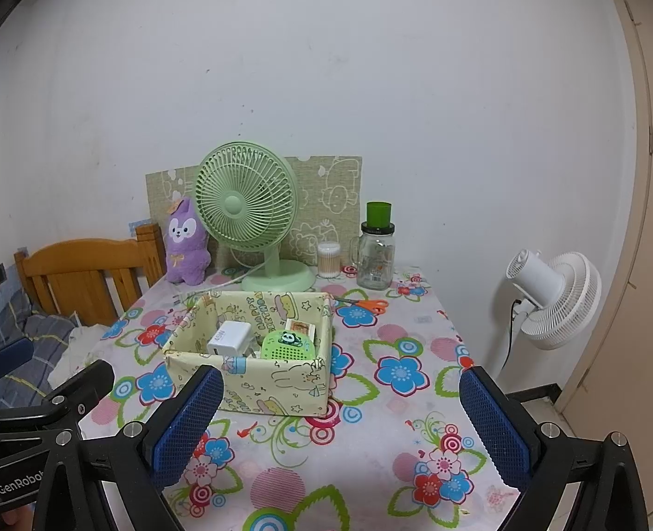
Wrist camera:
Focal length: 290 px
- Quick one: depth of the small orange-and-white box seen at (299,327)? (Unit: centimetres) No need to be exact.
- Around 41 cm.
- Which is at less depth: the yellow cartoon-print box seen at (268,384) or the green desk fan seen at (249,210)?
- The yellow cartoon-print box.
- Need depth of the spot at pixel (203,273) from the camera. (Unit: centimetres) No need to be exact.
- Around 68 cm.
